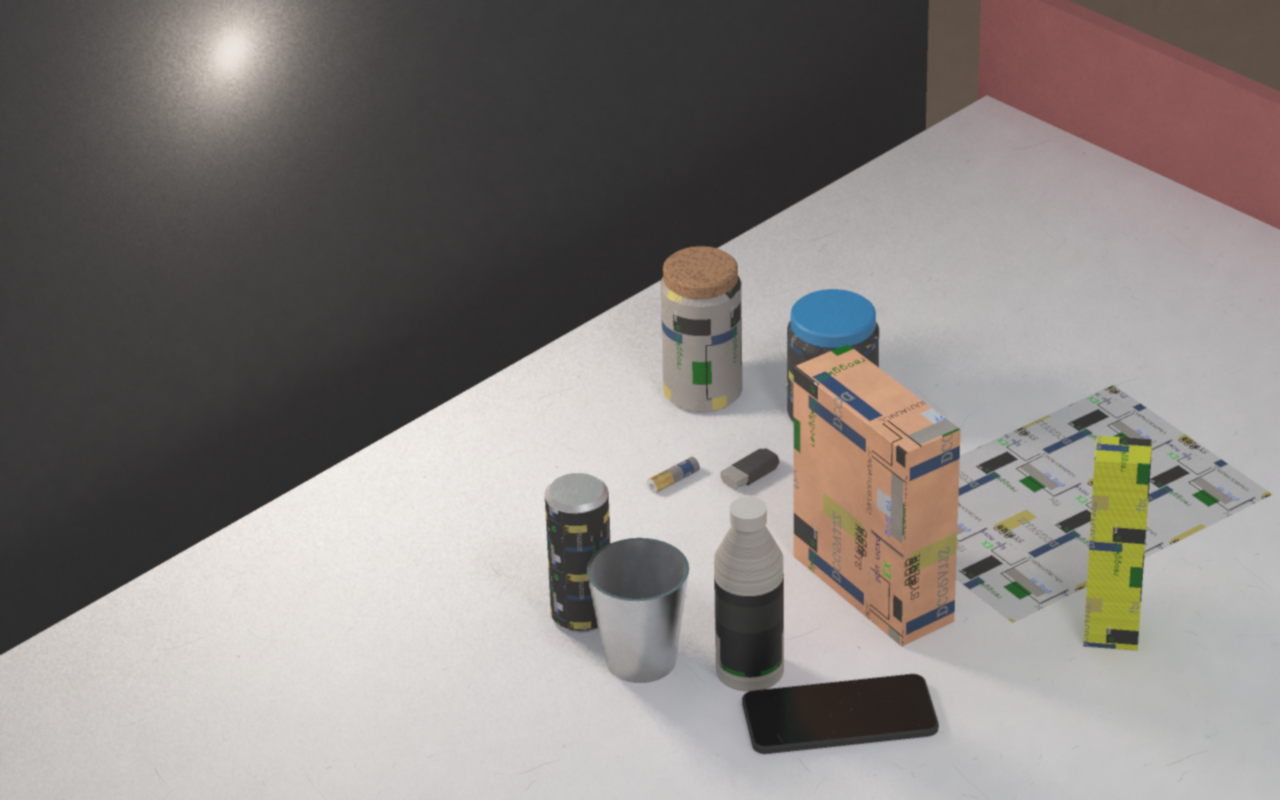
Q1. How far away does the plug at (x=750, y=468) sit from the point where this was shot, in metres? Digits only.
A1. 3.14

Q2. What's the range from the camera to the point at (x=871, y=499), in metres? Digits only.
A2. 2.92

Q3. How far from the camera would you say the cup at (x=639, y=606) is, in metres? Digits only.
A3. 2.87

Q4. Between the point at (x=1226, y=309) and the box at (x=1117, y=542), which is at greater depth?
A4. point at (x=1226, y=309)

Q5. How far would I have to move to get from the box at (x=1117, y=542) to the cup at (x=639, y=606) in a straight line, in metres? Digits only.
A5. 0.39

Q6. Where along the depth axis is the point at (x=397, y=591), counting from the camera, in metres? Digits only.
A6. 3.04

